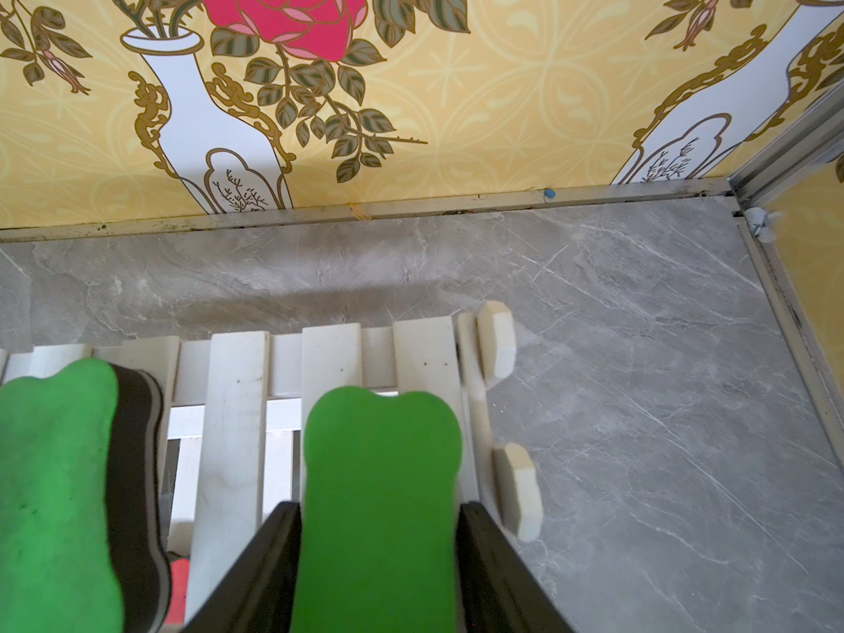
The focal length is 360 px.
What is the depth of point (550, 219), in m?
0.456
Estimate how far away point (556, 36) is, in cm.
31.0
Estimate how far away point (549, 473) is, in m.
0.359
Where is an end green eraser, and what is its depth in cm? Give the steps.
Pixel: (380, 448)
Edge pixels: (303, 509), (456, 512)
Size in pixels = √((456 - 303)² + (512 - 509)²) = 153 px
Actual size ≈ 3.7 cm
Depth = focal length × actual size / size in pixels = 360 × 3.7 / 153 = 8.7 cm
